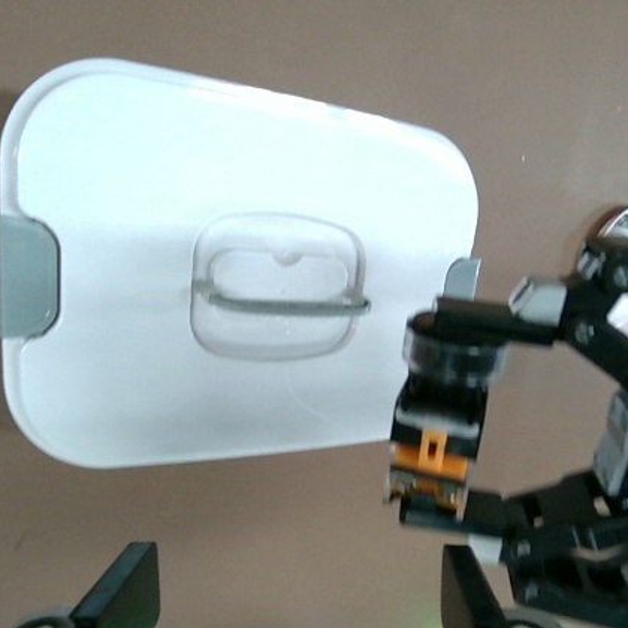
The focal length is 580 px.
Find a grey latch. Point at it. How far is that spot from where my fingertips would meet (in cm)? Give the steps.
Where the fingertips would meet: pixel (298, 584), depth ≈ 16.4 cm
Grey latch: pixel (23, 245), depth ≈ 30.8 cm
Ahead = object depth − fingertip depth = 30.8 − 16.4 = 14.4 cm
Right of the fingertips ≈ -15.6 cm
Down from the fingertips ≈ -12.6 cm
Distance = √(ahead² + right² + down²) = √(14.4² + (-15.6)² + (-12.6)²) = 24.7 cm
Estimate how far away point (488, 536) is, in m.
0.21
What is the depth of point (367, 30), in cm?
53.5
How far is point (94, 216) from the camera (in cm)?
32.2
